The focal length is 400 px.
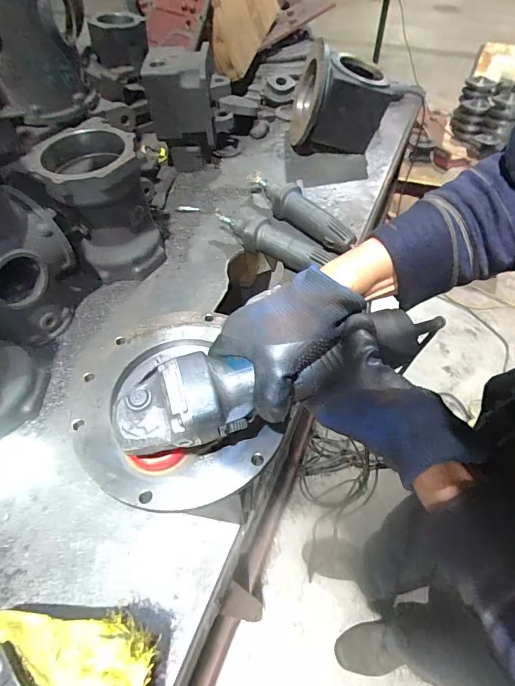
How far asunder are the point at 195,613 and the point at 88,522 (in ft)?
0.599

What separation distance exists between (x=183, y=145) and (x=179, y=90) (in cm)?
11.6

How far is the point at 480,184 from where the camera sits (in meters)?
0.311

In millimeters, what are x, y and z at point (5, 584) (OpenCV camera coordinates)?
(-312, 299, 494)

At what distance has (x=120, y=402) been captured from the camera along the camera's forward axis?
0.338 meters

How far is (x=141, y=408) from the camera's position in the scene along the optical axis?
1.085ft

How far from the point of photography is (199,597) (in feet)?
1.611

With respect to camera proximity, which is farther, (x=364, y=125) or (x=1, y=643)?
(x=364, y=125)

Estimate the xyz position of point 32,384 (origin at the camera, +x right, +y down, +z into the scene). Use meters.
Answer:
(-0.351, 0.065, 0.622)

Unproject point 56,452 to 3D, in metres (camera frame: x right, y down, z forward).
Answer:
(-0.301, 0.163, 0.597)

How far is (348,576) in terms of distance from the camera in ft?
3.610

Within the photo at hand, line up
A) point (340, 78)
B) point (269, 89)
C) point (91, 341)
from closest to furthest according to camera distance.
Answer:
point (91, 341) → point (340, 78) → point (269, 89)

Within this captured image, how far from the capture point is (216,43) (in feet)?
3.434

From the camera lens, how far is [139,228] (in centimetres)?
75.7

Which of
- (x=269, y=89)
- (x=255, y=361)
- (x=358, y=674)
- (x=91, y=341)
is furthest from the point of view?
(x=269, y=89)

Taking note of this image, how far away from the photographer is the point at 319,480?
1231 millimetres

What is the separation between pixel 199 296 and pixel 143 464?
0.451 metres

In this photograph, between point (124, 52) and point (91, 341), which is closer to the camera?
point (91, 341)

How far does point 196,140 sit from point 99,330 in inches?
20.27

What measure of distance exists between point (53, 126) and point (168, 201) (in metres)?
0.265

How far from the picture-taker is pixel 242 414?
0.326 metres

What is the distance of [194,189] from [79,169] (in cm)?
27.9

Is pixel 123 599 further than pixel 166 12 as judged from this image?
No
